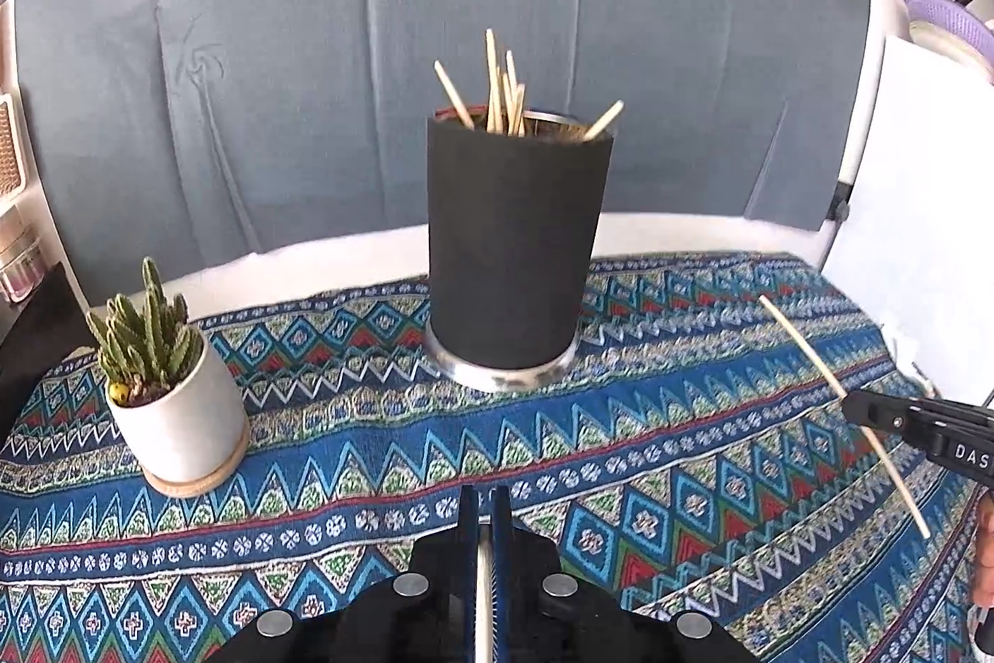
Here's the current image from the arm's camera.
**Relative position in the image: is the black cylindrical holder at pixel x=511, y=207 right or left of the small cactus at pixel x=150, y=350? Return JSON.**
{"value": "right"}

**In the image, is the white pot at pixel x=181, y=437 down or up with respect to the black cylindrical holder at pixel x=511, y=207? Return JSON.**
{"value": "down"}

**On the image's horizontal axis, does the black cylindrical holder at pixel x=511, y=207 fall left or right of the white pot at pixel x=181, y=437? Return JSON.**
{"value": "right"}

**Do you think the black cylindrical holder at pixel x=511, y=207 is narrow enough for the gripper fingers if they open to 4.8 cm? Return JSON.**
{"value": false}

